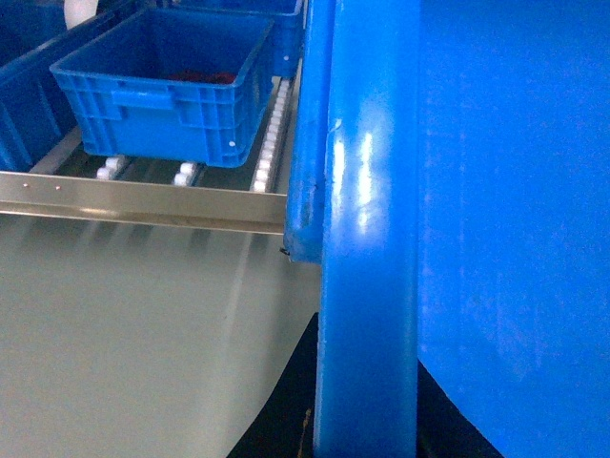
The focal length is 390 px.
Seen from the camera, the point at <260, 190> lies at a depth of 0.721 m.
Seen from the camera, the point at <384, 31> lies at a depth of 0.074 m.
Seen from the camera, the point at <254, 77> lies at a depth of 0.758 m.
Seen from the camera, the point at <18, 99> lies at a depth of 0.655 m.
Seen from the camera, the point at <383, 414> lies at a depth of 0.062 m.
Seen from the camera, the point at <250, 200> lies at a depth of 0.684 m.
